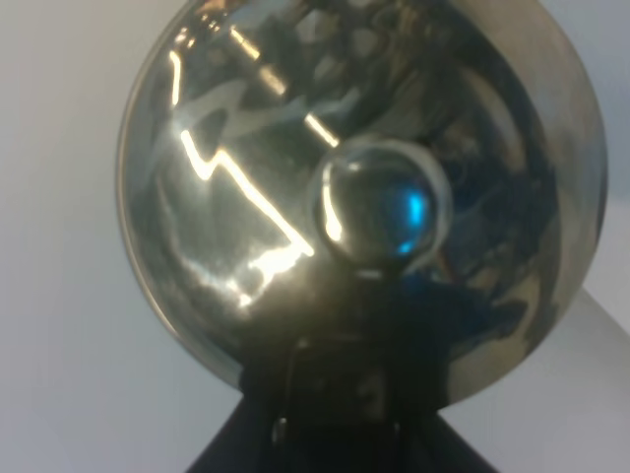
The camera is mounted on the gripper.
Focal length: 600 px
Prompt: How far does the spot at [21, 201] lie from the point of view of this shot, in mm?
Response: Close to 319 mm.

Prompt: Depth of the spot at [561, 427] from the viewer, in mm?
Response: It's 316 mm away.

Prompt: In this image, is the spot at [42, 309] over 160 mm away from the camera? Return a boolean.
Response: true

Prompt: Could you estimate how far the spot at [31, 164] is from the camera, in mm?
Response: Around 319 mm.

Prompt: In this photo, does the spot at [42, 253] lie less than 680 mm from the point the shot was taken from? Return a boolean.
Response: true

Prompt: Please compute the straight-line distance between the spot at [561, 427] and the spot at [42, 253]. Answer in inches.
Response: 11.3 in or so.

